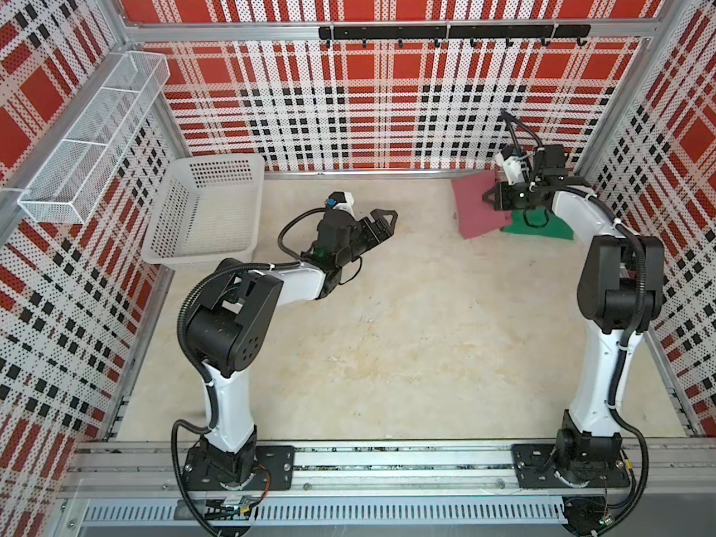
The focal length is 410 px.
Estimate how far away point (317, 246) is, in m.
0.781
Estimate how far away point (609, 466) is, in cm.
68.2
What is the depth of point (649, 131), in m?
0.980
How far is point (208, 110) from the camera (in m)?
1.100
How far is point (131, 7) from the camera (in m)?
0.887
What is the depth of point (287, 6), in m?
0.889
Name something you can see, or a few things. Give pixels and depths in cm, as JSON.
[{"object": "aluminium base rail", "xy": [157, 467], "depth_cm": 76.4}, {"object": "white plastic laundry basket", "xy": [207, 208], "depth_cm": 115.9}]
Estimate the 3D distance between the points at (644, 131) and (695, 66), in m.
0.187
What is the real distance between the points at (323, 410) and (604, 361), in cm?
52.4
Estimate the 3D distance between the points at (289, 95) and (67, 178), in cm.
54.5
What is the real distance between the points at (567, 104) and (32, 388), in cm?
130.2
